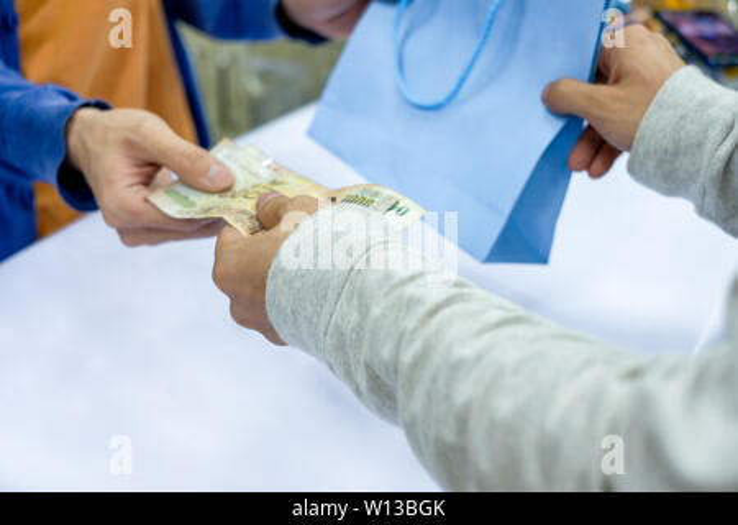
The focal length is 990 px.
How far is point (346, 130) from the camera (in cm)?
65.5
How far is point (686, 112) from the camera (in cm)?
53.9
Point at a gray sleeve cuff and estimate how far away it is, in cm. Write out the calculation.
Pixel: (320, 271)
Opposite edges: (279, 335), (359, 207)
Apparent size = √((359 − 279)² + (335 − 207)²) = 151 px
Actual size ≈ 7.0 cm
Depth = focal length × actual size / apparent size = 990 × 7.0 / 151 = 45.9 cm
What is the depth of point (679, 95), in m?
0.544
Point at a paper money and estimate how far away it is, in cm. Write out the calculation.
Pixel: (273, 181)
Opposite edges: (151, 194), (423, 210)
Apparent size = √((423 − 151)² + (210 − 194)²) = 272 px
Actual size ≈ 16.5 cm
Depth = focal length × actual size / apparent size = 990 × 16.5 / 272 = 60.1 cm
